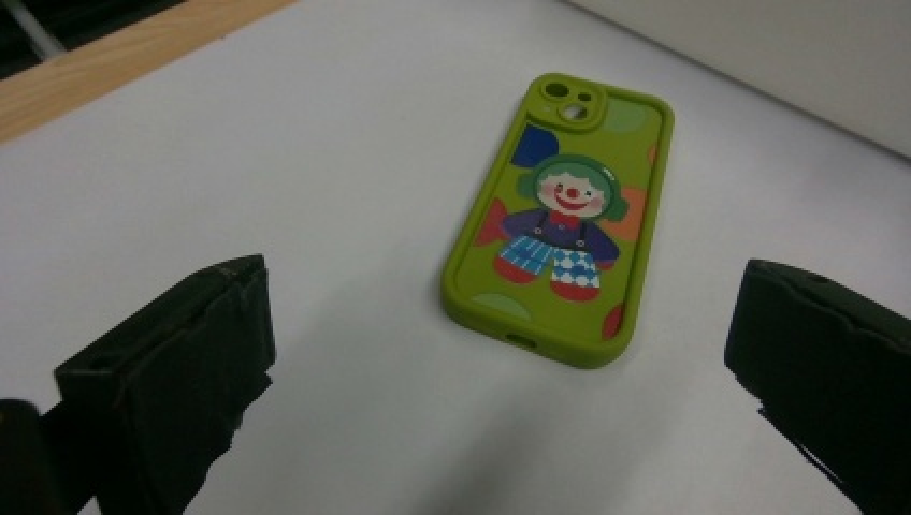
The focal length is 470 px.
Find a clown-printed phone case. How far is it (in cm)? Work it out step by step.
Pixel: (548, 258)
Edge pixels: (481, 187), (650, 243)
Span in pixels = sqrt((650 - 481)^2 + (243 - 187)^2) = 178 px
Physical span: about 7.4 cm
Depth = focal length * physical span / span in pixels = 470 * 7.4 / 178 = 19.5 cm
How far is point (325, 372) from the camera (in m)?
0.174
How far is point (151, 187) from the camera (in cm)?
22.3
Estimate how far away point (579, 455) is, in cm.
15.8
